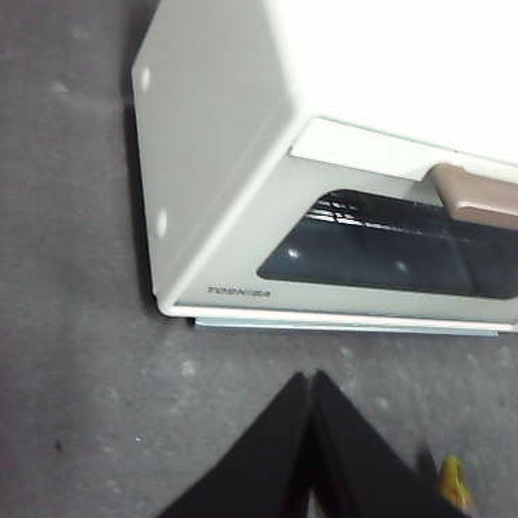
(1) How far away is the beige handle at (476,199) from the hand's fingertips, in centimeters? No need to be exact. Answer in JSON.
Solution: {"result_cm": 18}
